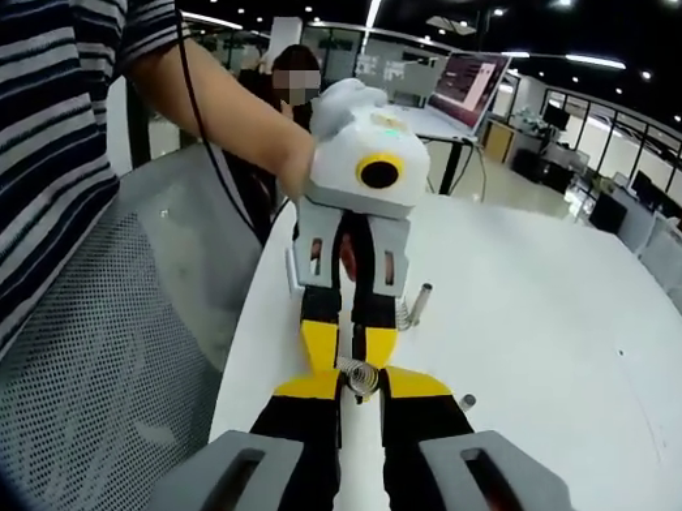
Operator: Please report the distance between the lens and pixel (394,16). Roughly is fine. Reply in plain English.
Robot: The camera is 394 centimetres from pixel (394,16).
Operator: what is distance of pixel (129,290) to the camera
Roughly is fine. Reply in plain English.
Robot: That's 19 centimetres.
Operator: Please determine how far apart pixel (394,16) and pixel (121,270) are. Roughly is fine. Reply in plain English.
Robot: 626 centimetres
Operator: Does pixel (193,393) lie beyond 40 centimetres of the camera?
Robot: No.
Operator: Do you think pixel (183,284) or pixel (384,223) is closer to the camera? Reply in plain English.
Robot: Pixel (384,223) is nearer.
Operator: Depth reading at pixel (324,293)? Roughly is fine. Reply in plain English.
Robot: Maybe 17 centimetres.
